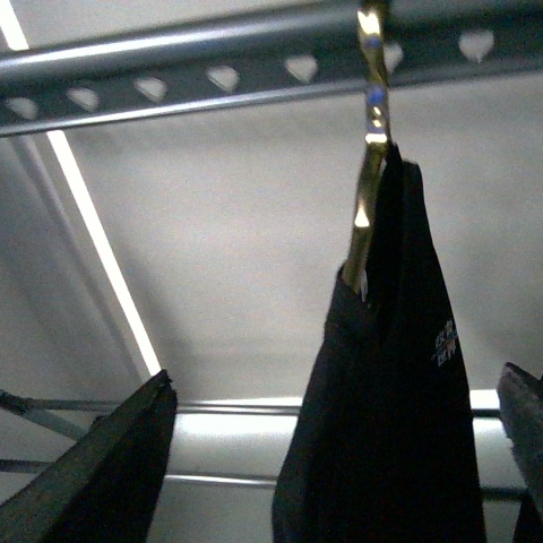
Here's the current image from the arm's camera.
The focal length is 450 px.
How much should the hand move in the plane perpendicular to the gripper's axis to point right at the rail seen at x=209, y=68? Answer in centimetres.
6.2 centimetres to the left, then 4.0 centimetres up
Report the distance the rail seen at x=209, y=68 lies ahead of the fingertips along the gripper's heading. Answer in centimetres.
25.4 centimetres
